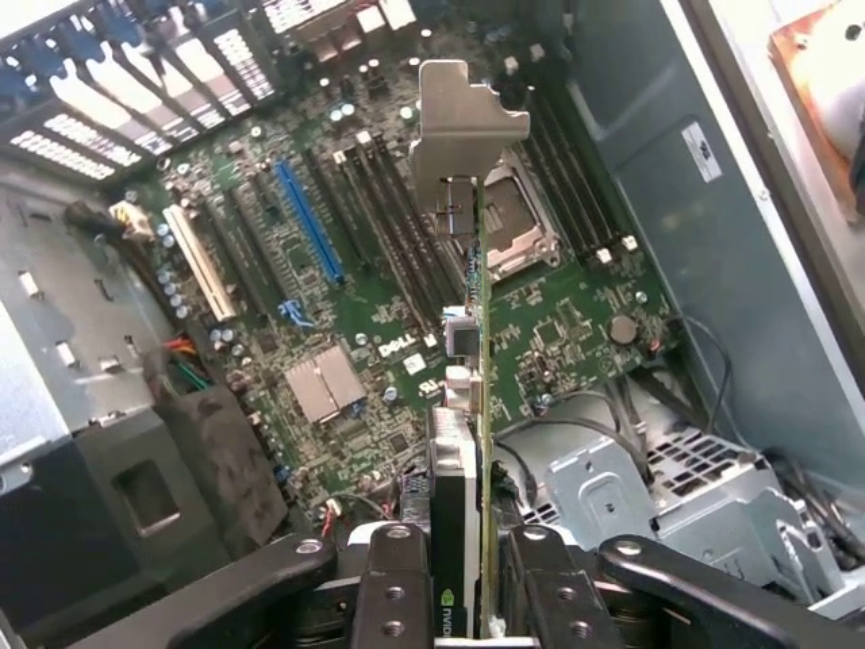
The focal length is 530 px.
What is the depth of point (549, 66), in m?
0.374
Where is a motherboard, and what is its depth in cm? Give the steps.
Pixel: (299, 250)
Edges: (200, 343), (597, 160)
Size in pixels = sqrt((597 - 200)^2 + (343 - 160)^2) = 437 px
Physical size ≈ 30.8 cm
Depth = focal length * physical size / size in pixels = 530 * 30.8 / 437 = 37.4 cm
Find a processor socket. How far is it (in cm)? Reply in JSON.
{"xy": [521, 237], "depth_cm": 37.8}
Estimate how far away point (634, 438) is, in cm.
39.9
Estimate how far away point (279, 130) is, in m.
0.375
